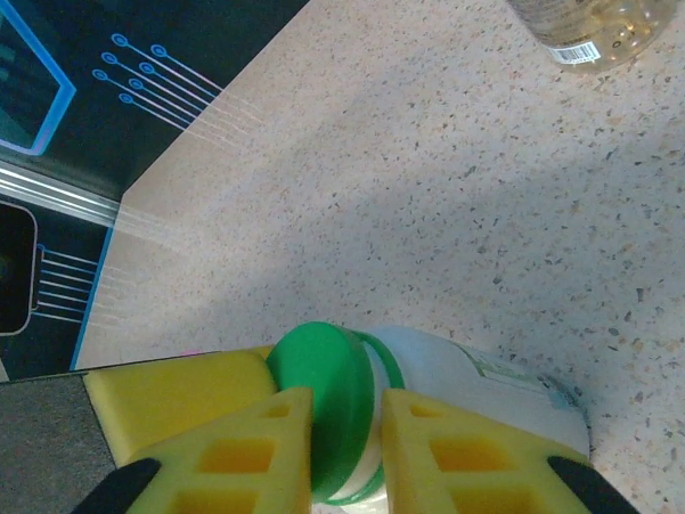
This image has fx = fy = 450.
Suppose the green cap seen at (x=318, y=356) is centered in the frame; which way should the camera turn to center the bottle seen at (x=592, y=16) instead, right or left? right
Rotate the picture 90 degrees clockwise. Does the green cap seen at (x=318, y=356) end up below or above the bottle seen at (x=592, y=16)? above
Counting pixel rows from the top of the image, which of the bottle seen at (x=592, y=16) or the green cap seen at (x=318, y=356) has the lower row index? the bottle
